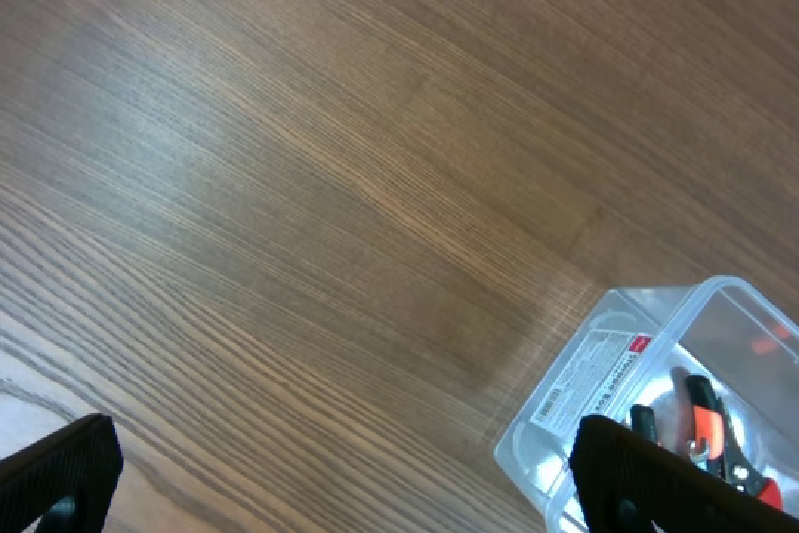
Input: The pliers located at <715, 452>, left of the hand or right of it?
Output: Right
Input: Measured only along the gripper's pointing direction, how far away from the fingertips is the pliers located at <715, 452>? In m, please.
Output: Roughly 0.193 m
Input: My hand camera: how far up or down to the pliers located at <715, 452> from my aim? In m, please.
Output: 0.213 m down
